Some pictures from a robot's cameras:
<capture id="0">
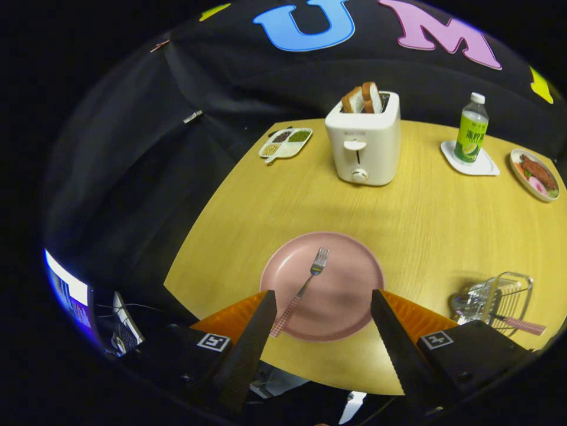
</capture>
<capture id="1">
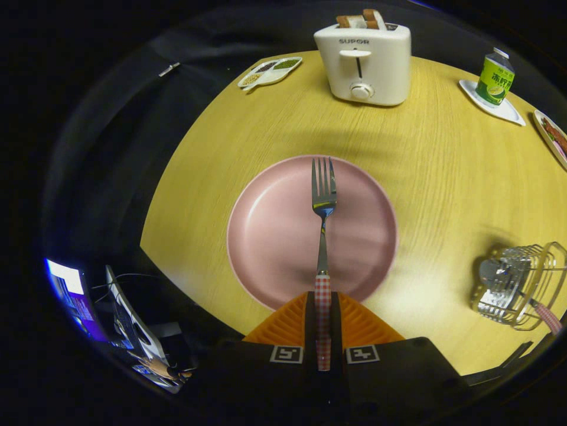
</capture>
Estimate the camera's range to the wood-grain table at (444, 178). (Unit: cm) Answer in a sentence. In this image, the depth of the wood-grain table at (444, 178) is roughly 17.3 centimetres.
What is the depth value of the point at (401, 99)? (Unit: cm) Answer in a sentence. From the lens, the point at (401, 99) is about 20.5 centimetres away.
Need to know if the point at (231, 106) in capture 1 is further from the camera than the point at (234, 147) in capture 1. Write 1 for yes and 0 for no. 1
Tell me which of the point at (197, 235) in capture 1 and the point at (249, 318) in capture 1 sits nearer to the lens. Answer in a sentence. When the point at (197, 235) in capture 1 and the point at (249, 318) in capture 1 are compared by distance to the camera, the closer is the point at (249, 318) in capture 1.
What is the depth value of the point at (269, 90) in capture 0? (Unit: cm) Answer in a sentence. The z-distance from the camera to the point at (269, 90) in capture 0 is 62.7 centimetres.
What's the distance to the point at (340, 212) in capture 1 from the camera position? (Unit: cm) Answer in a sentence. By my estimate, the point at (340, 212) in capture 1 is 21.2 centimetres from the camera.
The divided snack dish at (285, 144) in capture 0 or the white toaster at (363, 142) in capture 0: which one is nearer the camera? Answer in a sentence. Weighing the divided snack dish at (285, 144) in capture 0 against the white toaster at (363, 142) in capture 0 for camera distance, the nearer is the white toaster.
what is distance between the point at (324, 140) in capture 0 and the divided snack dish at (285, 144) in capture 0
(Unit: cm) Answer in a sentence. The 3D distance between the point at (324, 140) in capture 0 and the divided snack dish at (285, 144) in capture 0 comes to 12.3 centimetres.
